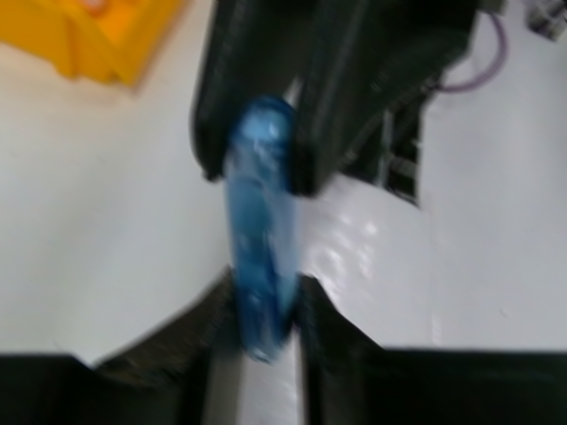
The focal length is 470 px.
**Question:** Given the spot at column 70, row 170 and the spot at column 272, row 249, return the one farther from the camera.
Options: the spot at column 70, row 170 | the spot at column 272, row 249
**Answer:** the spot at column 70, row 170

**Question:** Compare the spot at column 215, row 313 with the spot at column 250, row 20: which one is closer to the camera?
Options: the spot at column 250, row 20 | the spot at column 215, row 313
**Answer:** the spot at column 250, row 20

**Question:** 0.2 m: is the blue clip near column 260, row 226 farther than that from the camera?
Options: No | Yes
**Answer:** No

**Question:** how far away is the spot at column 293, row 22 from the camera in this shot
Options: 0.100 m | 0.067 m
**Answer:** 0.100 m

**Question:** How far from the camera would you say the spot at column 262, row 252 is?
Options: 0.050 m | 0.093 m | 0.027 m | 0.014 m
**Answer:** 0.093 m

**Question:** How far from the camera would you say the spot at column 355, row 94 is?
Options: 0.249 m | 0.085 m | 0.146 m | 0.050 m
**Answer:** 0.085 m

